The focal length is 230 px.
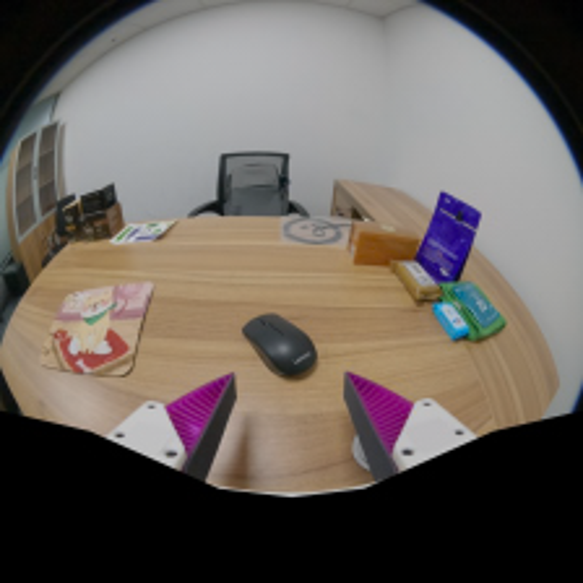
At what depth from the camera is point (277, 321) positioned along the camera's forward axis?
0.297 metres

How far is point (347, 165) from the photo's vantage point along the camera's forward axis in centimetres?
154.8

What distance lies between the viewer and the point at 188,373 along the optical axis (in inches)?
9.83

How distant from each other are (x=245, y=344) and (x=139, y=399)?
16.6 cm

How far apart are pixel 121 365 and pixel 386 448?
0.321 metres

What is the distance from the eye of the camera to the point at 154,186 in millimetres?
1525

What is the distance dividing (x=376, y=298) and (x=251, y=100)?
1.668 meters

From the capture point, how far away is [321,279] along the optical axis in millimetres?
424

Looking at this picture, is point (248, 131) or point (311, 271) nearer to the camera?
point (311, 271)

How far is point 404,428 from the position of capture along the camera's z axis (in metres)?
0.079

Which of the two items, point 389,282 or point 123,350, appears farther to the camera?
point 389,282

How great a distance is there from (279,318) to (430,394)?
0.236 meters

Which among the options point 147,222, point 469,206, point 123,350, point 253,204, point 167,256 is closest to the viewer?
point 123,350

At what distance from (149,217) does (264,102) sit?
137.6 cm

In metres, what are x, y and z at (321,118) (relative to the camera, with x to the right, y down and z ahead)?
(0.217, -1.265, 1.309)

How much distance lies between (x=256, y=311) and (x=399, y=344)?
22.5 cm

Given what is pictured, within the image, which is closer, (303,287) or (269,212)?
(303,287)

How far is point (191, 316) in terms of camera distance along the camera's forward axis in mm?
327

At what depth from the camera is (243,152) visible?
3.879 ft

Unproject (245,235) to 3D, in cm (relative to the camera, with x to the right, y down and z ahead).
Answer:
(-11.5, -13.7, 55.1)

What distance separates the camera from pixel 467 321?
0.322m

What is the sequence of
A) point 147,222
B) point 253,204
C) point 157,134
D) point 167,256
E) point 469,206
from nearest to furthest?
point 469,206, point 167,256, point 147,222, point 253,204, point 157,134

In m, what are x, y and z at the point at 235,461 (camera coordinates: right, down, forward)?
(-0.056, 0.171, 0.173)
